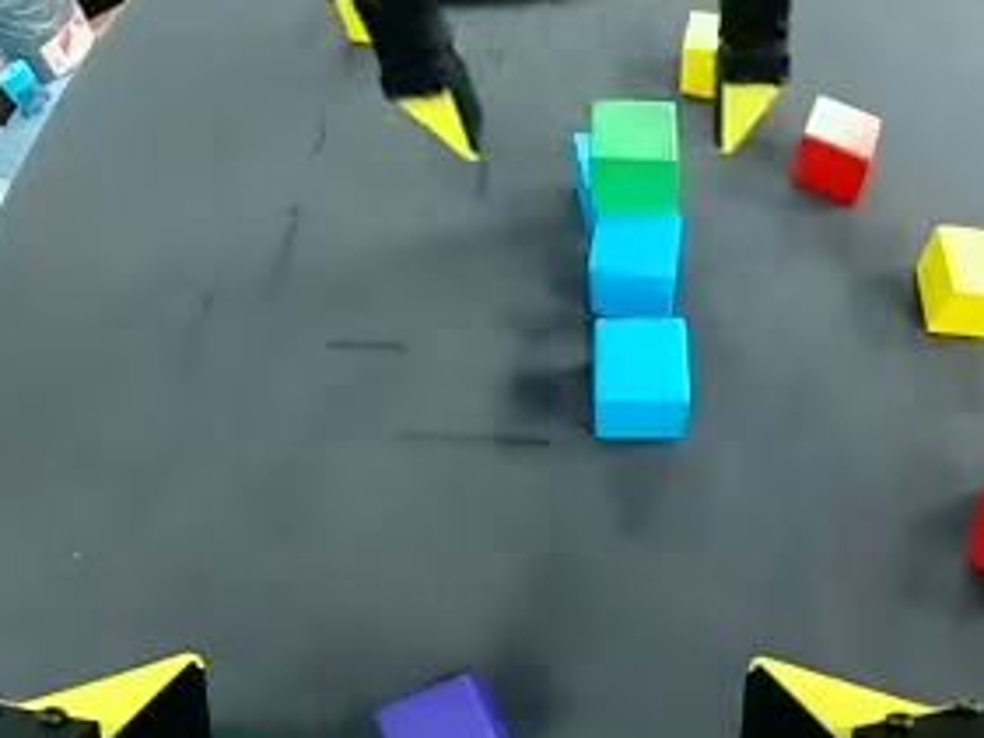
If the robot clears objects from right to left in the image, which does it pick first, the blue cube near [642, 386] or the yellow cube near [971, 295]?
Answer:
The yellow cube.
If the yellow cube near [971, 295] were turned to face the blue cube near [642, 386], would it be facing to the right or left in the photo?
Answer:
Left.
